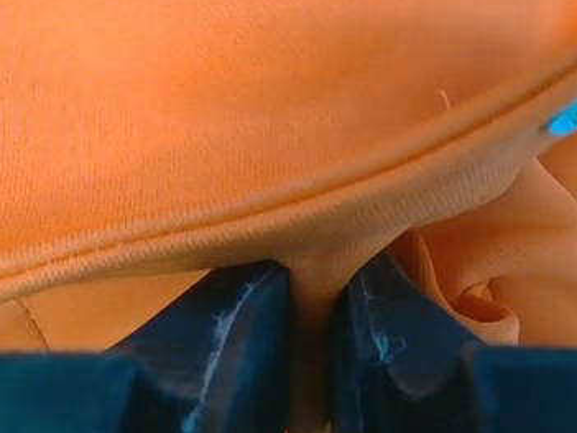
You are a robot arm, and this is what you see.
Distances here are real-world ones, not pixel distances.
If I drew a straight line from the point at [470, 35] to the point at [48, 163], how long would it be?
around 0.07 m
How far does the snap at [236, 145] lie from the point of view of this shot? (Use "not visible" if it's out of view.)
not visible
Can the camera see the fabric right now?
yes
